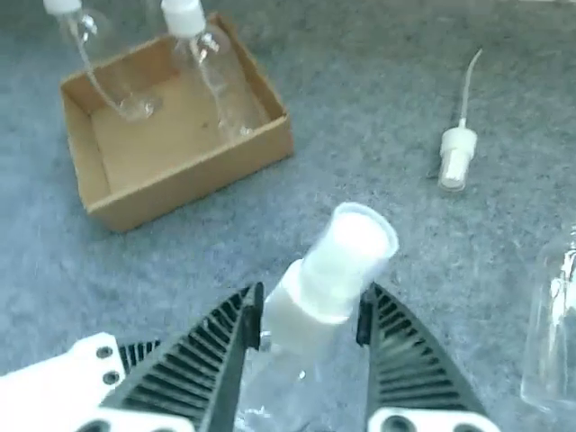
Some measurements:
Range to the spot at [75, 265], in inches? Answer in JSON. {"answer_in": 11.9}
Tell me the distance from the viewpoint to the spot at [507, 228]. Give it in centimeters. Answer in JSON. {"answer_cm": 26.4}
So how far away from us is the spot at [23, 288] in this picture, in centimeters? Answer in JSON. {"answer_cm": 29.9}
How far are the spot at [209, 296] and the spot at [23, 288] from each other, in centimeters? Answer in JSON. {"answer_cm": 14.4}
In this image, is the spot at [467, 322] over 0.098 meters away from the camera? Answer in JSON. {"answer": true}
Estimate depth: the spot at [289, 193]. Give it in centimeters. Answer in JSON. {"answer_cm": 30.4}
